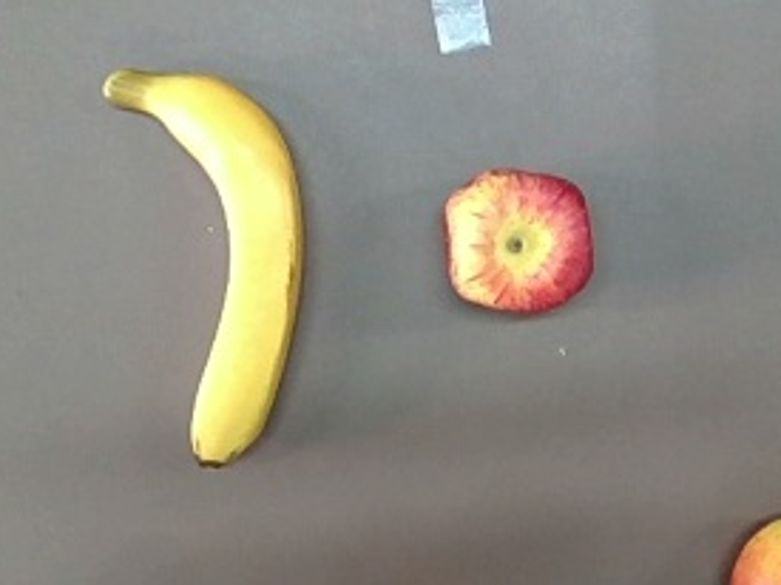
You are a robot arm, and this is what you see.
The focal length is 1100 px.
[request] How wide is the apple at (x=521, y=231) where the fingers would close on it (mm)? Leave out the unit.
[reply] 63
